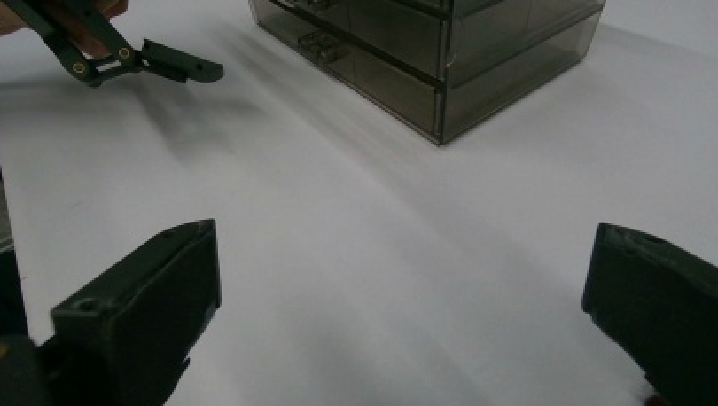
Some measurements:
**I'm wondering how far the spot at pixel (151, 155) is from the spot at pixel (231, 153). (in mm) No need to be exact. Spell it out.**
fifty-three millimetres

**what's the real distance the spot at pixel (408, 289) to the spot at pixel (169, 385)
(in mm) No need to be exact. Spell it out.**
one hundred six millimetres

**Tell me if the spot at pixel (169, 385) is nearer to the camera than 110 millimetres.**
yes

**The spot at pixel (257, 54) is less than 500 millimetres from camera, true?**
yes

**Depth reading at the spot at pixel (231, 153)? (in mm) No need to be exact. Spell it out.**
two hundred thirty-one millimetres

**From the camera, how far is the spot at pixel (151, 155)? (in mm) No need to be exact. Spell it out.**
two hundred thirty-nine millimetres

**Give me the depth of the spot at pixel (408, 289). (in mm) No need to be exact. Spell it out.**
one hundred fifty-nine millimetres

